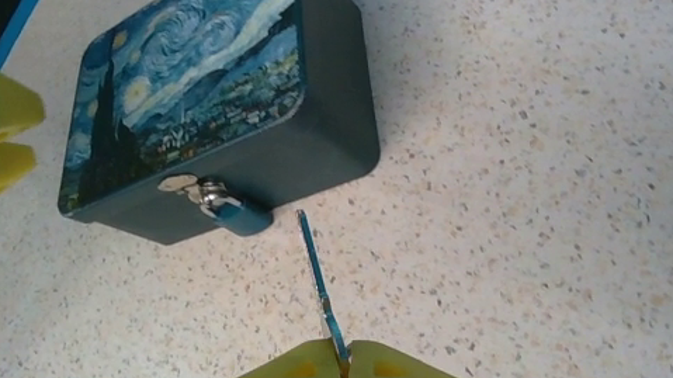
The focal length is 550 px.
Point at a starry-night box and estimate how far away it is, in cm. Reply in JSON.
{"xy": [228, 93], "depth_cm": 26.6}
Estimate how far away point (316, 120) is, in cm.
24.7
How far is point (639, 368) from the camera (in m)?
0.20
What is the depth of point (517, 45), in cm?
27.6
